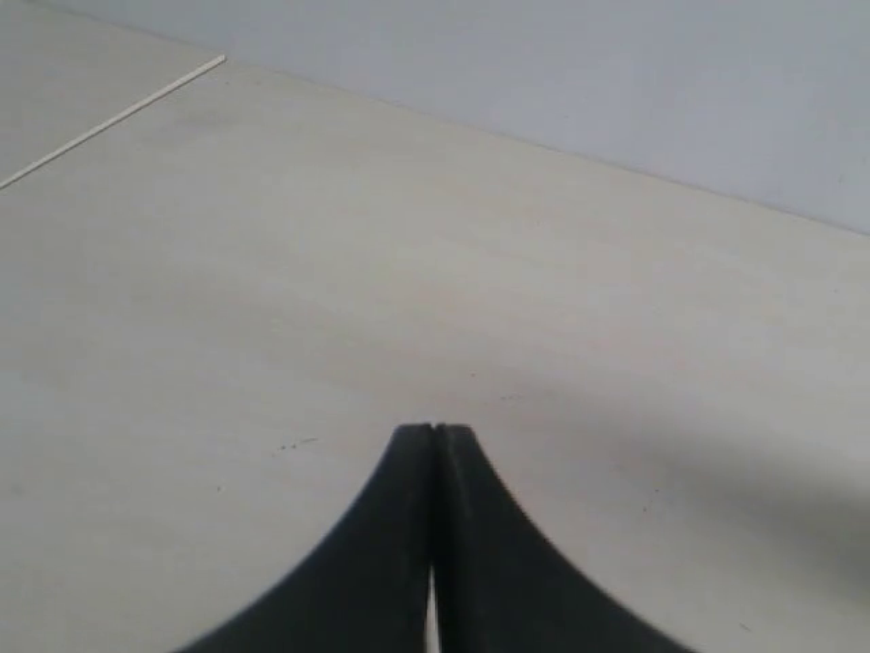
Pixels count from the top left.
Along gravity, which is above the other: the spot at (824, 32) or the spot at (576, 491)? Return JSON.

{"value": "spot at (824, 32)"}

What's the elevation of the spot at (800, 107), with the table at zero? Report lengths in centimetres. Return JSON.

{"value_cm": 9.1}

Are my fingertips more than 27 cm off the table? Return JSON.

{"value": false}

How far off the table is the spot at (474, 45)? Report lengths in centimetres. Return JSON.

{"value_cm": 7.1}

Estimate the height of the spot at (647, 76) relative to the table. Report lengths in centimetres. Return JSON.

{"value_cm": 8.3}

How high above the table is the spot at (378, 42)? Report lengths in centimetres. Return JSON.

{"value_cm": 5.2}

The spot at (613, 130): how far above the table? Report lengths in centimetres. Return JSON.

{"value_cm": 2.9}

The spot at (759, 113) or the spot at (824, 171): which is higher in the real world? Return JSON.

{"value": "spot at (759, 113)"}

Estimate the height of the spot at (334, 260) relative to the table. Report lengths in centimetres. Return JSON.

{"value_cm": 0.0}

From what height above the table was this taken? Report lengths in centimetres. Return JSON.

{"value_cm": 25.9}

